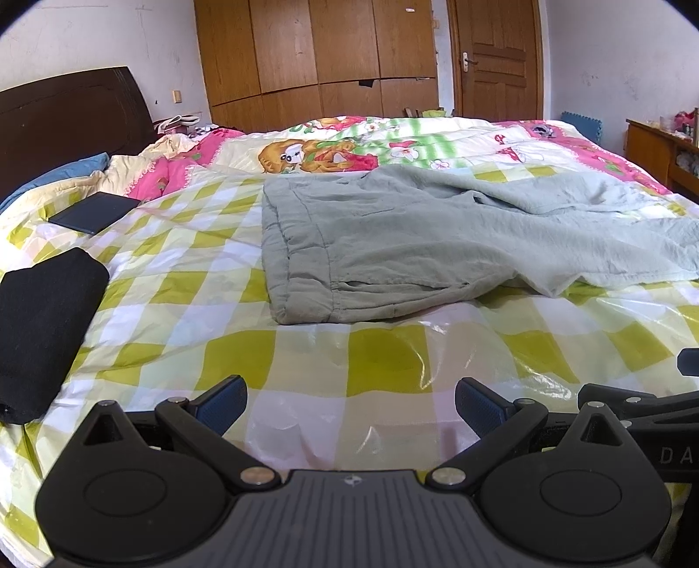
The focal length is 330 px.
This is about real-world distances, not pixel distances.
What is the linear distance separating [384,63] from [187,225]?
6.510 ft

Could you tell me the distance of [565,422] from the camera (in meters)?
0.076

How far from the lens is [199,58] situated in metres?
1.645

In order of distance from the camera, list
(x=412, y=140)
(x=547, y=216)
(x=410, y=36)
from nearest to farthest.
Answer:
(x=547, y=216), (x=412, y=140), (x=410, y=36)

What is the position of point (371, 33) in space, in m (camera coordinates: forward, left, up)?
(1.577, -0.139, 1.751)

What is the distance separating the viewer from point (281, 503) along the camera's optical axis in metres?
0.051

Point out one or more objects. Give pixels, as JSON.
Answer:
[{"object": "cartoon quilt", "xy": [393, 140]}, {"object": "folded black garment", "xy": [39, 323]}]

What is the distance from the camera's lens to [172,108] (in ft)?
4.837

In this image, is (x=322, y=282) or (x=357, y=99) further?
(x=357, y=99)

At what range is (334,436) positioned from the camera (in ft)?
0.563

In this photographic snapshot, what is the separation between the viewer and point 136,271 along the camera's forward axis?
359 millimetres

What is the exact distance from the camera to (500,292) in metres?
0.267

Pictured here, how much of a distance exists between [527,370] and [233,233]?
0.377 metres

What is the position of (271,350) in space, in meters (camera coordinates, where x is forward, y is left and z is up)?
(0.232, 0.058, -0.036)

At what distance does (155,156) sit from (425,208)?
967 millimetres

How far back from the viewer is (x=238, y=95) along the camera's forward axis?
1.859 metres

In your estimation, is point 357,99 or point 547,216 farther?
point 357,99

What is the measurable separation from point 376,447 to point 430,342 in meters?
0.085
